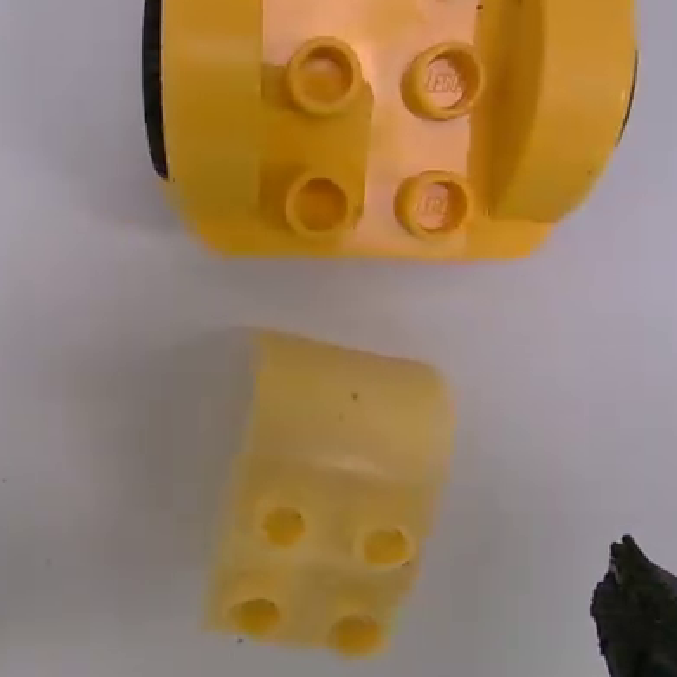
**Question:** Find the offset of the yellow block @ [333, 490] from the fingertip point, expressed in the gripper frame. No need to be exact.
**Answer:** Right: 9 millimeters; up: 11 millimeters; forward: 10 millimeters.

